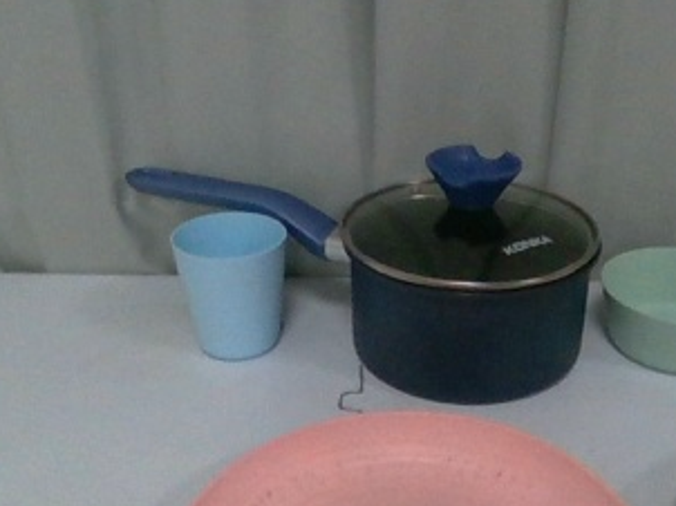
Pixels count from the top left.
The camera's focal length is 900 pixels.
* **the light-blue cup real-world length (mm):** 102
* **depth at the green bowl (mm):** 673
* **estimated width of the light-blue cup (mm):** 65
* **the light-blue cup camera depth (mm):** 631
